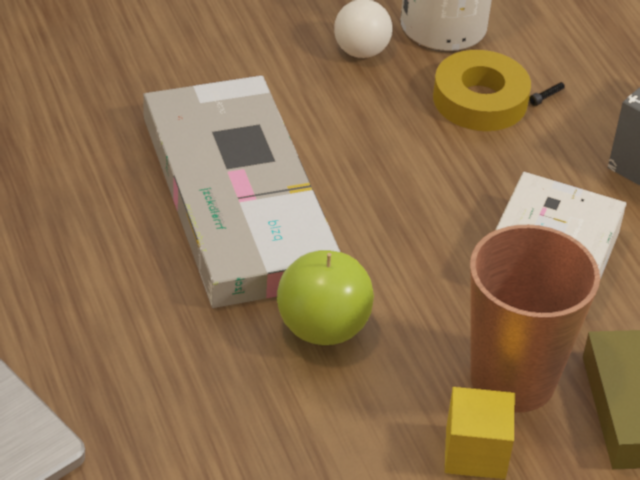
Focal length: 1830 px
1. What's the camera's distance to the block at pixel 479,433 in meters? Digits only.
1.06
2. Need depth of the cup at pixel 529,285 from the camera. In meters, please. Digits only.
1.13
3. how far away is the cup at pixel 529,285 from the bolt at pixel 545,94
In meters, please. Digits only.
0.25
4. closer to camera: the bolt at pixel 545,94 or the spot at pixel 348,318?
spot at pixel 348,318
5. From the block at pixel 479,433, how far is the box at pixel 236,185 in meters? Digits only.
0.26
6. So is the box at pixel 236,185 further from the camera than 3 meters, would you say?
no
